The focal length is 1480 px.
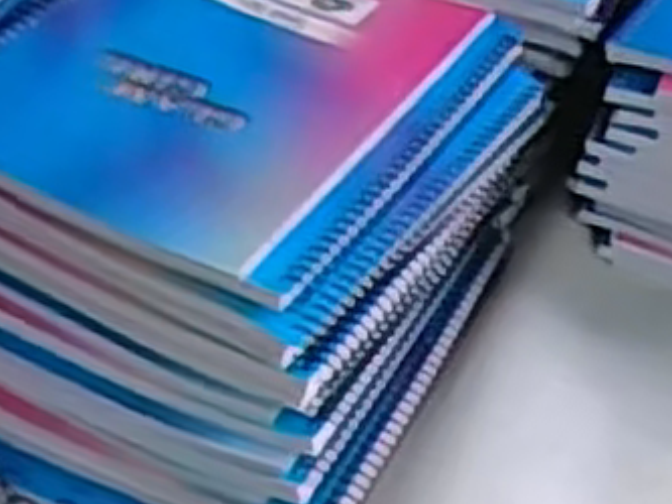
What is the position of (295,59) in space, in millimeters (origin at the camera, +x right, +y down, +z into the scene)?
(-16, -74, 567)

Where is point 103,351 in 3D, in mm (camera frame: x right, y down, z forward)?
(-86, 37, 541)

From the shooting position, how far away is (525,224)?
2.191 feet

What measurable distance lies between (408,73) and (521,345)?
0.408ft

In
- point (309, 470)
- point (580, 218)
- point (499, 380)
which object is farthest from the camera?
point (580, 218)

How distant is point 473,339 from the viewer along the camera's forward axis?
610mm

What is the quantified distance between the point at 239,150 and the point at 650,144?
194 millimetres

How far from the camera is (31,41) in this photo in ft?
1.817

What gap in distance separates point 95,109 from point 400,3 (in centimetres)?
14.9

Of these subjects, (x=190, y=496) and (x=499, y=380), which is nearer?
(x=190, y=496)

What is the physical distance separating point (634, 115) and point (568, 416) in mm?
126

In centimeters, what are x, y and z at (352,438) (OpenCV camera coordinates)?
(0.6, 6.8, 53.5)

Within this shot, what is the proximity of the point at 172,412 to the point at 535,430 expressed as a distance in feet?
0.466

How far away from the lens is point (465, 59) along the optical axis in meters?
0.580

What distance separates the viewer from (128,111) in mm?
528

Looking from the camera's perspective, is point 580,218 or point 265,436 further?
point 580,218

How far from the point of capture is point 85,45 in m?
0.559

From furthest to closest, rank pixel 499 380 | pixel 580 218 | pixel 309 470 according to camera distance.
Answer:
pixel 580 218 → pixel 499 380 → pixel 309 470

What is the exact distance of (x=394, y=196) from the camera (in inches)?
20.78

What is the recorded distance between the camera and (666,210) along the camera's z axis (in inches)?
25.10

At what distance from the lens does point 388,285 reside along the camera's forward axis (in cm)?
52.9

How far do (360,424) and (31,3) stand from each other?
0.209m

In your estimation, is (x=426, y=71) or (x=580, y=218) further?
(x=580, y=218)
